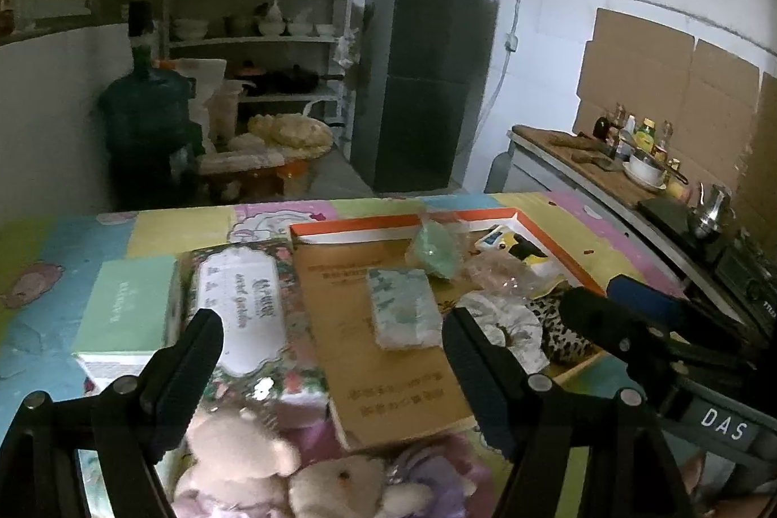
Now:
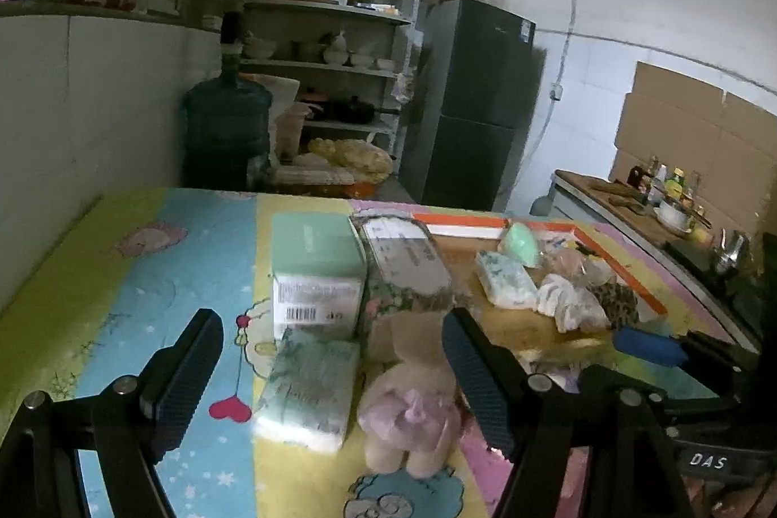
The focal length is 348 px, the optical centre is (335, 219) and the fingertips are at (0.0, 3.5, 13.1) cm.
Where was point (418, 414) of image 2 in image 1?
out of view
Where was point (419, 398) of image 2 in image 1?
[217, 509]
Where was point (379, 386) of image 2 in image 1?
[183, 483]
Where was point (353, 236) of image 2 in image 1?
[172, 289]
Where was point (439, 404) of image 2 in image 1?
out of view
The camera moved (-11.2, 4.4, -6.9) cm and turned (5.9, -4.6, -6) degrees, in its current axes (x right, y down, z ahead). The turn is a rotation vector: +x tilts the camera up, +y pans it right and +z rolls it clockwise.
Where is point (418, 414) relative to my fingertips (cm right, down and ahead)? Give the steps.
Same point in image 1: out of view, so can't triangulate
Estimated depth ≈ 17.2 cm
Right of the camera ≈ 4.7 cm
Down from the camera ≈ 11.1 cm
Offset = (right, down, depth) - fingertips = (4.7, 11.1, 17.2) - (0.0, 3.5, 13.1) = (4.7, 7.6, 4.1) cm
Would closing now pinch that exact spot? no
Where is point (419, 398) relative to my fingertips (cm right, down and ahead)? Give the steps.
Same point in image 1: (217, 509)
Lens distortion: too large to triangulate
Estimated depth ≈ 17.7 cm
Right of the camera ≈ 4.8 cm
Down from the camera ≈ 10.3 cm
Offset = (right, down, depth) - fingertips = (4.8, 10.3, 17.7) - (0.0, 3.5, 13.1) = (4.8, 6.8, 4.6) cm
Would closing now pinch that exact spot? no
